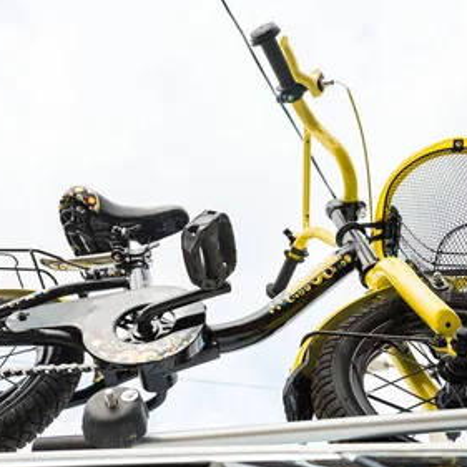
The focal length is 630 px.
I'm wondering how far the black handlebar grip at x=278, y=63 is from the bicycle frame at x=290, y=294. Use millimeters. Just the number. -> 282
